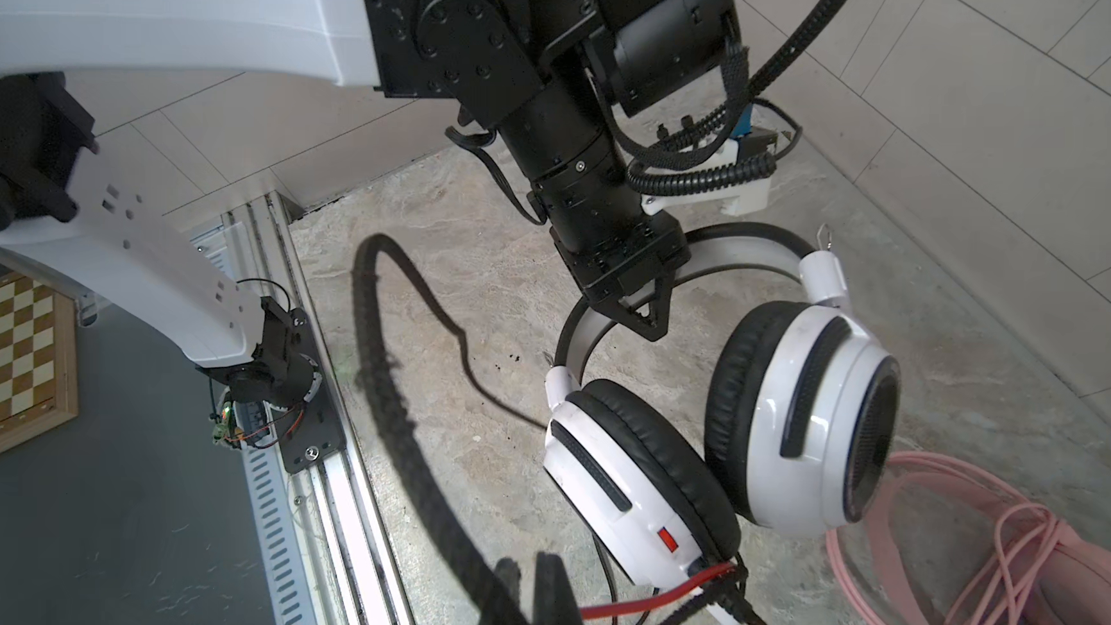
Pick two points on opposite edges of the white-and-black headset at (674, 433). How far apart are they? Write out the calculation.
Real size ≈ 14.2 cm
Edges: (566, 495), (861, 326)
Size in the image = √((861 - 566)² + (495 - 326)²) = 340 px
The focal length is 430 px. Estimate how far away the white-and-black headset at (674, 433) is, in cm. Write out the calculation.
Depth = focal length × real size / size in the image = 430 × 14.2 / 340 = 18.0 cm
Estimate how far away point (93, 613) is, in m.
0.469
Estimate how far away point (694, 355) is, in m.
0.518
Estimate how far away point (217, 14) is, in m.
0.159
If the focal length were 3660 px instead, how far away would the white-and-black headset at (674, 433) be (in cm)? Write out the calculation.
Depth = focal length × real size / size in the image = 3660 × 14.2 / 340 = 152.9 cm
